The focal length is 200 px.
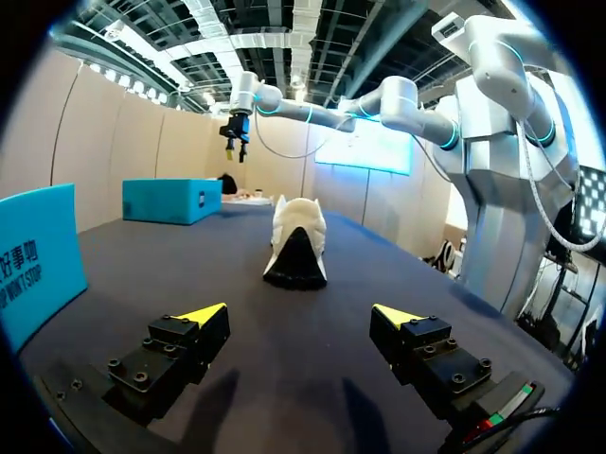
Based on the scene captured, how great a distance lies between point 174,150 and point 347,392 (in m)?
2.881

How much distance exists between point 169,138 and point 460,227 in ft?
13.890

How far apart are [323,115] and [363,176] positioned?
1.644 metres

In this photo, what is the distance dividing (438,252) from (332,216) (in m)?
2.657

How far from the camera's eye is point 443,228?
101.83 inches

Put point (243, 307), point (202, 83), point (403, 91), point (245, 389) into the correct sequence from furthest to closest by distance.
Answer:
1. point (202, 83)
2. point (403, 91)
3. point (243, 307)
4. point (245, 389)

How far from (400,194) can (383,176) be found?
33.4cm

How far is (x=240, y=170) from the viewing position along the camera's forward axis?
2426 mm

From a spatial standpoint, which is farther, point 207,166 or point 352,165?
point 207,166

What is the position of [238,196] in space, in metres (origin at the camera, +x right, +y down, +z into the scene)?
(-0.609, -0.340, 1.843)

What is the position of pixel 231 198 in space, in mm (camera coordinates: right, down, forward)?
(-642, -307, 1747)

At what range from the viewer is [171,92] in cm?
365.5

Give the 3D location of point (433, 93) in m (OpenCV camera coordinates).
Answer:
(2.820, -2.965, 2.800)

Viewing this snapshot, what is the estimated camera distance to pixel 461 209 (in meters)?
2.275

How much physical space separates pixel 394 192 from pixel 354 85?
12.447 ft

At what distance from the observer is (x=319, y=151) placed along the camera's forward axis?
209.1cm

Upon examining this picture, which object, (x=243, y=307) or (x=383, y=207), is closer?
(x=243, y=307)

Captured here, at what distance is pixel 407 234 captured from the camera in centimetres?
248.6

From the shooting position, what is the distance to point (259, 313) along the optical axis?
8.19 inches

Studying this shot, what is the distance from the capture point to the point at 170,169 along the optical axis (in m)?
2.139

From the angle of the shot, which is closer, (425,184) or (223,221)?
(223,221)

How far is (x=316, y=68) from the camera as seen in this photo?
165.34 inches

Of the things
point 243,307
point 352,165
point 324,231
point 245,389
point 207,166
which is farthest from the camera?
point 207,166
